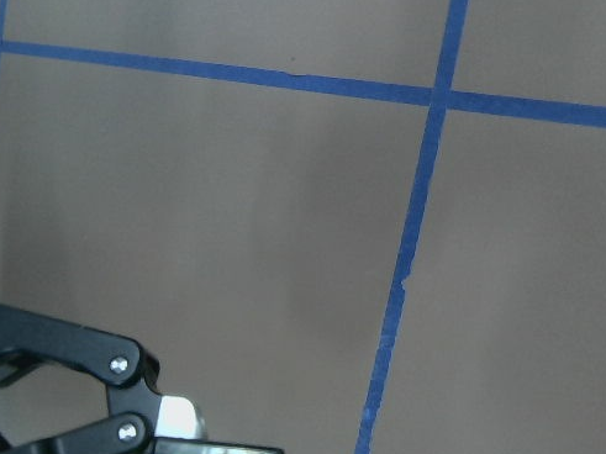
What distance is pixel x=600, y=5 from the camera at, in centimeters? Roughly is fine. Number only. 27
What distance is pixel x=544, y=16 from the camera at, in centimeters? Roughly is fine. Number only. 28
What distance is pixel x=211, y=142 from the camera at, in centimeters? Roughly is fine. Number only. 39
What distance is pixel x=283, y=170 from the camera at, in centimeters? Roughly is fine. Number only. 36
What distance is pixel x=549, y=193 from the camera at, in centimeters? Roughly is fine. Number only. 28
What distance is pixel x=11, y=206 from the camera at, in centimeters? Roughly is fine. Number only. 50
